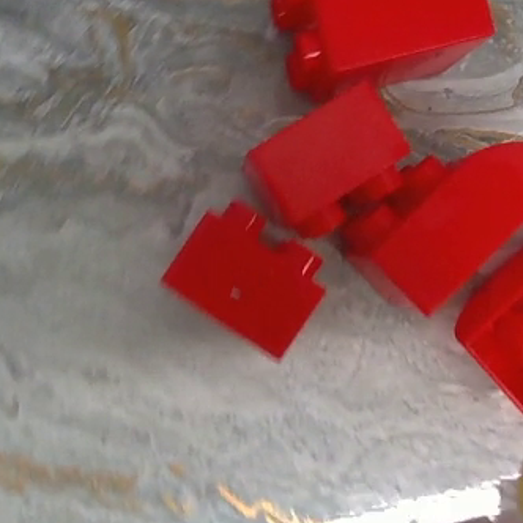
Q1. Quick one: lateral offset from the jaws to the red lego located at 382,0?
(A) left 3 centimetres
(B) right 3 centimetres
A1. B

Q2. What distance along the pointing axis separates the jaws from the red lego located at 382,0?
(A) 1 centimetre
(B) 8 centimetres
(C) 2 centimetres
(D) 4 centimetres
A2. B

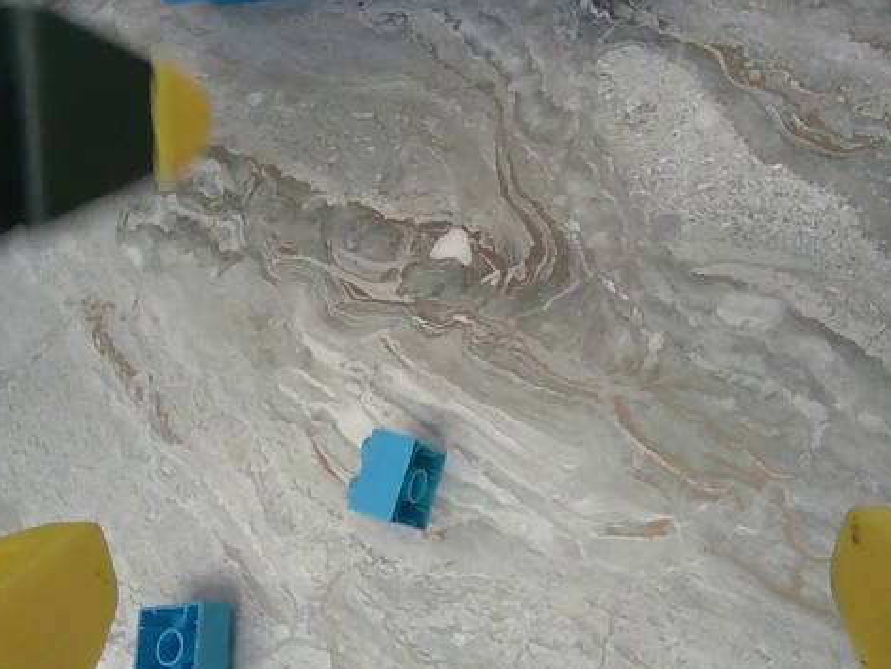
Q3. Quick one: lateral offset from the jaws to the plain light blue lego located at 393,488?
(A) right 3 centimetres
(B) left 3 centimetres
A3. B

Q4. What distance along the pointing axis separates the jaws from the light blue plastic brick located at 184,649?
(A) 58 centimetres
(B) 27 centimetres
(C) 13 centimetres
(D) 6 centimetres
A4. C

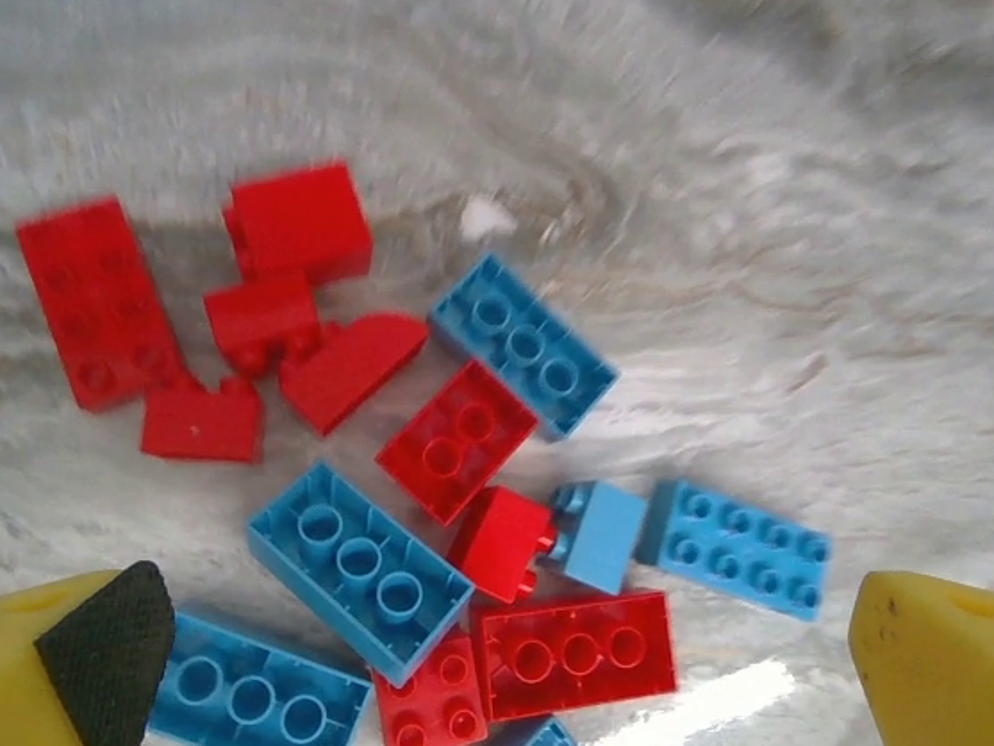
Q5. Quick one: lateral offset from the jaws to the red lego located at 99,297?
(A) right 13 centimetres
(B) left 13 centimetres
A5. B

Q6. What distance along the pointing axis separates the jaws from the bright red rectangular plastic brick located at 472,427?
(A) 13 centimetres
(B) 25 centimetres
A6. A

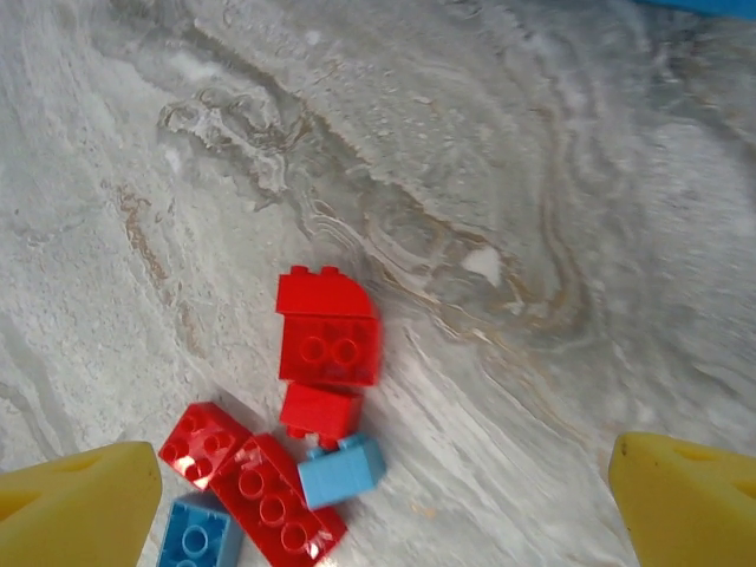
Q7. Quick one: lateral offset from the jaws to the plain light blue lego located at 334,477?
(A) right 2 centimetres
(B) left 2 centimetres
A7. B

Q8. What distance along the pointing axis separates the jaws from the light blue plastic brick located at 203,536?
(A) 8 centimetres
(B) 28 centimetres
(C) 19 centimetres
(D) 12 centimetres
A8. A

